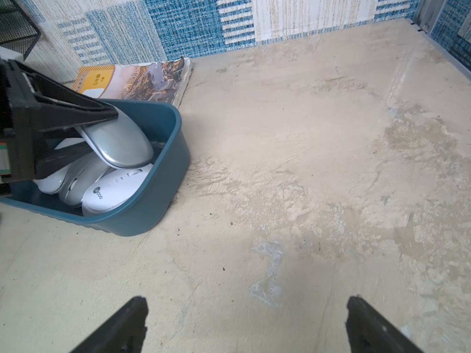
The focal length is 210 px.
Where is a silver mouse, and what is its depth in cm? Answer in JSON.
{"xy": [123, 145], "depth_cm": 23.6}
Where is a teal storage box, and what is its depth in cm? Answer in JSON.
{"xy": [156, 204], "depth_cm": 24.3}
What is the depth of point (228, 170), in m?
0.290
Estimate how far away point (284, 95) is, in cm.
35.9
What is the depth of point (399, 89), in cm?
32.5
